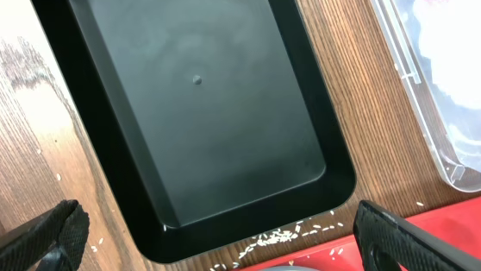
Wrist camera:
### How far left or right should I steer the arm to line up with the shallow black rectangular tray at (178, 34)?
Left 3.9 cm.

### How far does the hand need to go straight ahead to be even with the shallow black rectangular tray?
18.8 cm.

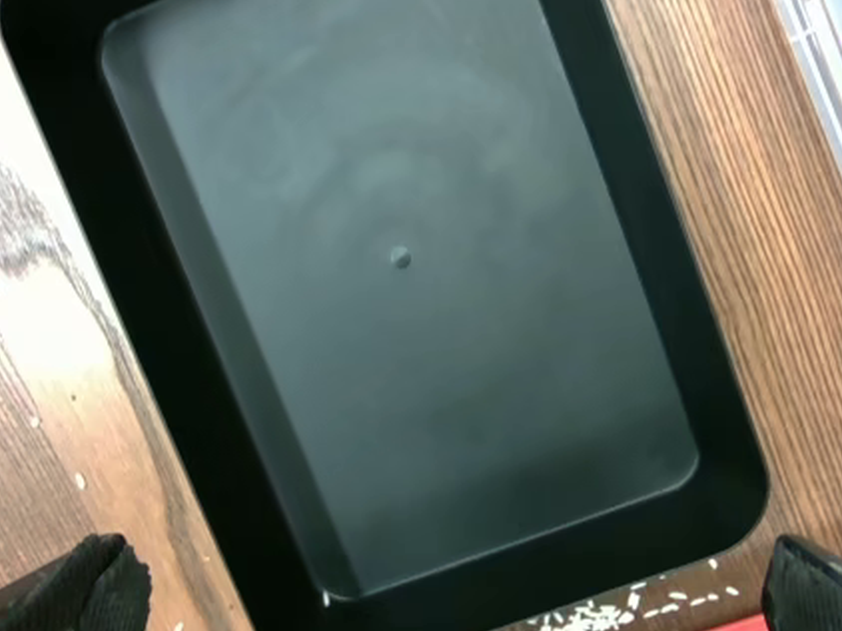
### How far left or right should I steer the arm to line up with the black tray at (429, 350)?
Left 1.0 cm.

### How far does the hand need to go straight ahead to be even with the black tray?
16.0 cm.

